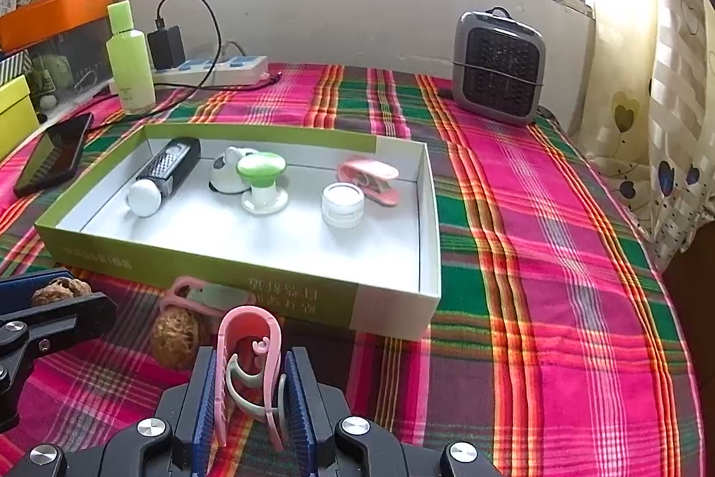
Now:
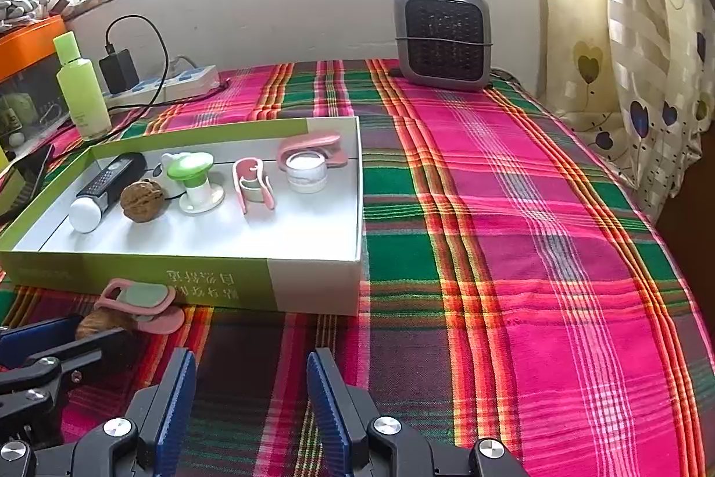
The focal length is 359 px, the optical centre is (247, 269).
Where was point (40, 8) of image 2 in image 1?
out of view
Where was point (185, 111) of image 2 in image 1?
[236, 100]
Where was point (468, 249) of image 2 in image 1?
[513, 289]
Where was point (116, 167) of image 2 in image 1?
[175, 152]
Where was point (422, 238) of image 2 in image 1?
[475, 273]
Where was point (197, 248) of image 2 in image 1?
[265, 253]
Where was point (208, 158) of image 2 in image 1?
[281, 162]
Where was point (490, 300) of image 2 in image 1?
[529, 340]
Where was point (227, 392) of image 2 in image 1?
hidden
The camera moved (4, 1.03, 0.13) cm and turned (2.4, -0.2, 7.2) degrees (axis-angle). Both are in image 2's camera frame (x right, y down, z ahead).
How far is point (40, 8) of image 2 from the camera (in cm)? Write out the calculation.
In image 1: out of view, so can't triangulate
Depth ≈ 45.6 cm
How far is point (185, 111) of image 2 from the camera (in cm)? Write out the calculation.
In image 1: (236, 100)
Lens distortion: too large to triangulate
Depth ≈ 40.9 cm
